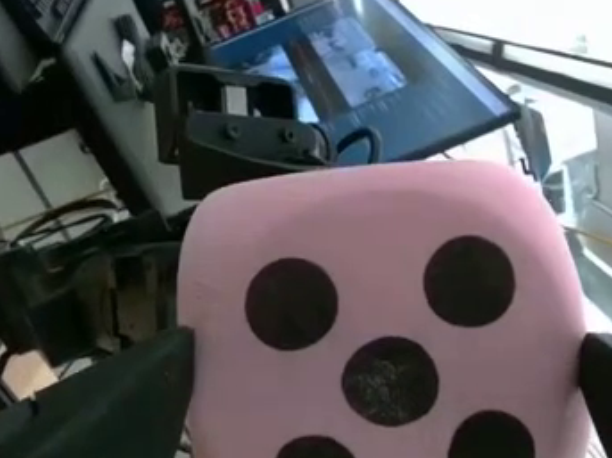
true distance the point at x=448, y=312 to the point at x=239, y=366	4.0 centimetres
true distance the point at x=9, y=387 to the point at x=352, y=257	63.0 centimetres
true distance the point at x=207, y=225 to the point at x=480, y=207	5.0 centimetres
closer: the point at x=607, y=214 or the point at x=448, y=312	The point at x=448, y=312
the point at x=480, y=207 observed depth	10.5 centimetres
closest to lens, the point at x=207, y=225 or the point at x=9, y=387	The point at x=207, y=225
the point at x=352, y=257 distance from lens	10.6 centimetres
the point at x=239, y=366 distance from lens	10.7 centimetres
